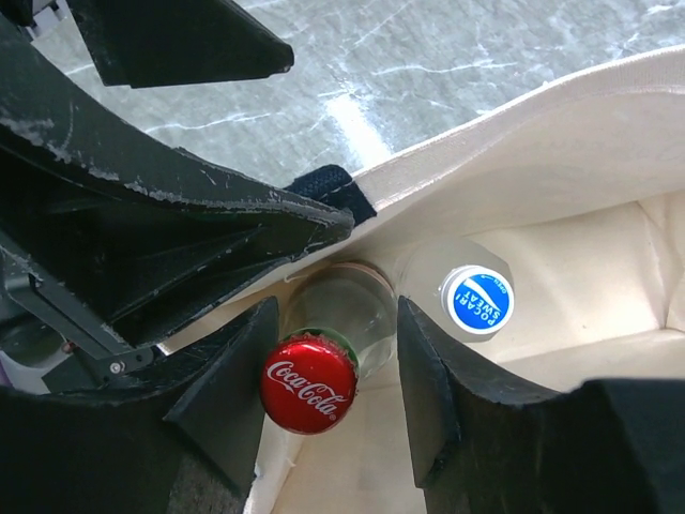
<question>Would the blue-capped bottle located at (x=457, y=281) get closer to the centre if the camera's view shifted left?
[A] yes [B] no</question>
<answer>B</answer>
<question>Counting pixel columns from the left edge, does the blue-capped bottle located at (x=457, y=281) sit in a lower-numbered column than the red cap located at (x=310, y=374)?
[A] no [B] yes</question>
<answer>A</answer>
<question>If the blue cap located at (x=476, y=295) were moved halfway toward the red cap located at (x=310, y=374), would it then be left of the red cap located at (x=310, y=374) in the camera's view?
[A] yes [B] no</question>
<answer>B</answer>
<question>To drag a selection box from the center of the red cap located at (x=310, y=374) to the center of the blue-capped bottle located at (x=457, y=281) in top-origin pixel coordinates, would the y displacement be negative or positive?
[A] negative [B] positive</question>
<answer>A</answer>
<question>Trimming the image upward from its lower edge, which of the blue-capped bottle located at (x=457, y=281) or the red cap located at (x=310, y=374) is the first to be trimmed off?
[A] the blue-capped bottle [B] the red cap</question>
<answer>B</answer>
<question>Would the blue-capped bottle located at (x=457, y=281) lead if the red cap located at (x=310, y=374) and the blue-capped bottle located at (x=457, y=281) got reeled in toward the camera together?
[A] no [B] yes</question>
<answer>A</answer>
